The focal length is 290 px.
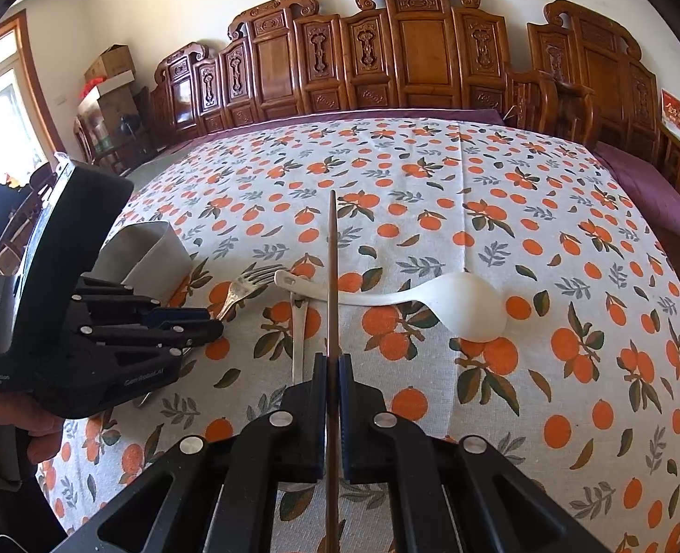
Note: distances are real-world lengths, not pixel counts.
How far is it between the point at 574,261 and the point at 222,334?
31.5 cm

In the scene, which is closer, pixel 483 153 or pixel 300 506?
pixel 300 506

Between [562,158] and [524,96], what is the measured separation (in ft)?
1.490

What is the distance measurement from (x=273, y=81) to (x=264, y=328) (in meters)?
1.411

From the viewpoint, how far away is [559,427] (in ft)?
0.375

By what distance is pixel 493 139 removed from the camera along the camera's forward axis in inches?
16.20

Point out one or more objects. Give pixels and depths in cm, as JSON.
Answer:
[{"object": "carved wooden screens", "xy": [408, 58], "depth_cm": 90.8}, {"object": "white spoon", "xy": [464, 305], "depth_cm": 16.5}]

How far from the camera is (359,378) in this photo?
0.167 m

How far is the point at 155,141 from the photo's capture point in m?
1.562

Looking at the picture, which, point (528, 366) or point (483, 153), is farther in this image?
point (483, 153)

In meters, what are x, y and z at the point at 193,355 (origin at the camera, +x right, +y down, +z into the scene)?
(-0.114, 0.061, 0.197)

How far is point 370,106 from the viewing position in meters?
1.090

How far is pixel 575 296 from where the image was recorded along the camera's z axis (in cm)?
17.4

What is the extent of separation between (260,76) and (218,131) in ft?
1.436

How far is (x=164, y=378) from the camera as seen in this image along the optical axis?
12.1cm

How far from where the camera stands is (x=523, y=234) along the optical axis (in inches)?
9.18

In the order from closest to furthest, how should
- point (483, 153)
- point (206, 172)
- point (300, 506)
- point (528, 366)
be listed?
point (300, 506), point (528, 366), point (483, 153), point (206, 172)

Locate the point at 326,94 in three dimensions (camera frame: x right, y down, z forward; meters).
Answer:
(-0.058, -0.835, 1.122)
